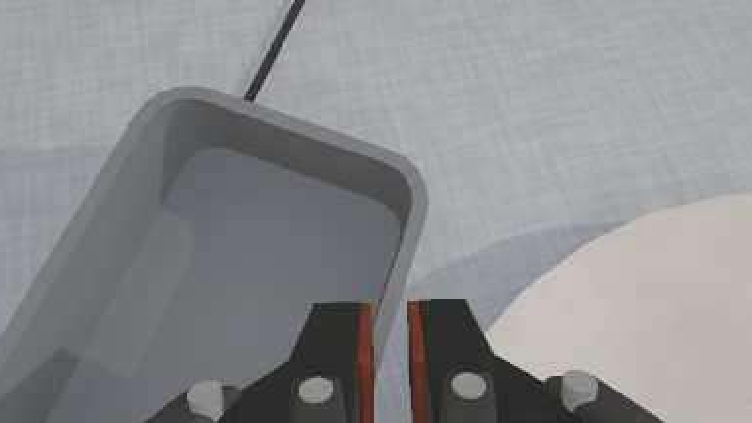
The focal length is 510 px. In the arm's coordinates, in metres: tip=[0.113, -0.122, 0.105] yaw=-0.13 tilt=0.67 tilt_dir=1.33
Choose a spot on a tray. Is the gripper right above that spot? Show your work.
Tray: at (176, 292)
Spot straight below the gripper: (387, 340)
Offset right in the picture ≈ -0.053 m
Offset up in the picture ≈ 0.014 m
Picture right, in the arm's axes = (cos(yaw), sin(yaw)) = (cos(-0.13), sin(-0.13)) = (0.992, -0.130)
Picture up, in the arm's axes = (-sin(yaw), cos(yaw)) = (0.130, 0.992)
Move = offset right × picture right + offset up × picture up = -0.053 × (0.992, -0.130) + 0.014 × (0.130, 0.992) = (-0.051, 0.021) m
Target = tip + move = (0.113, -0.122) + (-0.051, 0.021) = (0.062, -0.101) m
Length of the move = √((-0.051)² + 0.021²) = 0.055 m
Lined up (within 0.02 m)? 0.055 ≥ 0.02, so no
